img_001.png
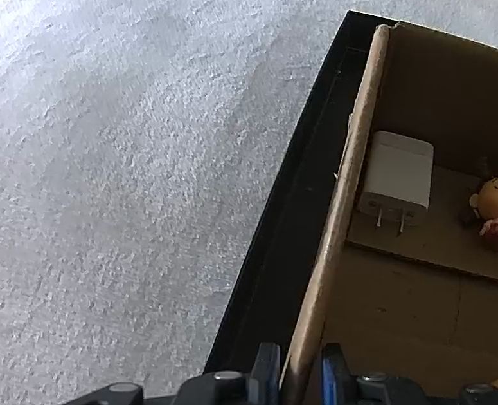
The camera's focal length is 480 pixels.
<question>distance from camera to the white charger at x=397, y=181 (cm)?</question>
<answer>23.9 centimetres</answer>
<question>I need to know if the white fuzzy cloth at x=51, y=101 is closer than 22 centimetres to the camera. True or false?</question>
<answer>false</answer>
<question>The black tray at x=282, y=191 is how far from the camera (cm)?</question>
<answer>25.8 centimetres</answer>
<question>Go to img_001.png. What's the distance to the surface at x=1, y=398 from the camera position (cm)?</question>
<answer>22.5 centimetres</answer>
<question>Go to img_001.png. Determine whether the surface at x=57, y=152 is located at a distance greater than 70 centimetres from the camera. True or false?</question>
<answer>false</answer>
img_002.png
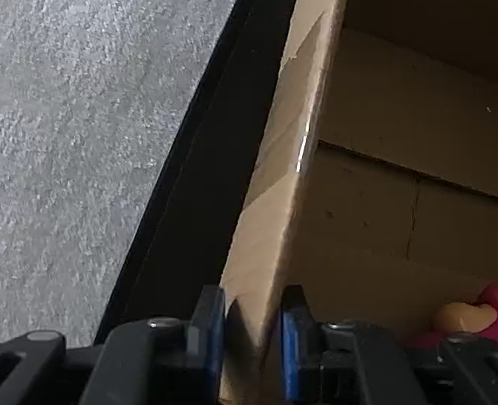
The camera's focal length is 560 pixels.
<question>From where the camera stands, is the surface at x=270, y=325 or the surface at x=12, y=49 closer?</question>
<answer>the surface at x=270, y=325</answer>
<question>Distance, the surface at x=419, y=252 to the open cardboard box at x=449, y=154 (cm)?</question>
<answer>4.9 centimetres</answer>
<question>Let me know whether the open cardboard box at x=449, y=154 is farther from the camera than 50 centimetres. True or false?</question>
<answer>false</answer>
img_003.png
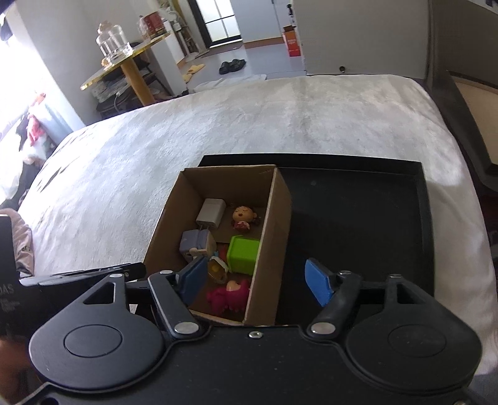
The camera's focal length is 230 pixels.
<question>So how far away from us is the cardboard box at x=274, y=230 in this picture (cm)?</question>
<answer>26.3 centimetres</answer>
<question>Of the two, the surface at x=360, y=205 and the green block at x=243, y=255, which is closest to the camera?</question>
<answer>the green block at x=243, y=255</answer>
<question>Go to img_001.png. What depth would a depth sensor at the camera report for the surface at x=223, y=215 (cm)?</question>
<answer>27.2 centimetres</answer>
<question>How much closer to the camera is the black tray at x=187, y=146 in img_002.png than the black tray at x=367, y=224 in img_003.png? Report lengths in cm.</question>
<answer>7.9 centimetres</answer>
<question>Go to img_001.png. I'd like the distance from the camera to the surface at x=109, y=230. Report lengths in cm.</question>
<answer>27.2 centimetres</answer>
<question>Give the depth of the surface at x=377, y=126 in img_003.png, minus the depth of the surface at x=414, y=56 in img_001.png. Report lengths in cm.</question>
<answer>21.2 centimetres</answer>
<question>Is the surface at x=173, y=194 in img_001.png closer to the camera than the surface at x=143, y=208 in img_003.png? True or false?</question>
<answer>true</answer>
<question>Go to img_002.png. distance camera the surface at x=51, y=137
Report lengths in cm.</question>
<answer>23.9 centimetres</answer>
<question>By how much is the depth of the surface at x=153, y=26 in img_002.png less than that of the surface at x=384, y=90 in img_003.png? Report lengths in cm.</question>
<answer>21.9 centimetres</answer>
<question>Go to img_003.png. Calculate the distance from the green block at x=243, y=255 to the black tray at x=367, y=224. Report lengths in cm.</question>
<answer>18.3 centimetres</answer>
